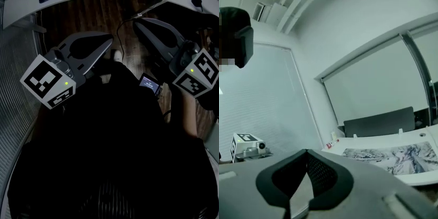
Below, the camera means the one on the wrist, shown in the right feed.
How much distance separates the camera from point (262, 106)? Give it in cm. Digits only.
58.8

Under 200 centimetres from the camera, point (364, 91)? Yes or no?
yes

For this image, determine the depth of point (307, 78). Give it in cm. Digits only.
111.3

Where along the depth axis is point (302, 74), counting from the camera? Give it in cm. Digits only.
106.2

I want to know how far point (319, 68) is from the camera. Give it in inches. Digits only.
44.2

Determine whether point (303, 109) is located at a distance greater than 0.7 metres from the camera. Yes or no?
yes

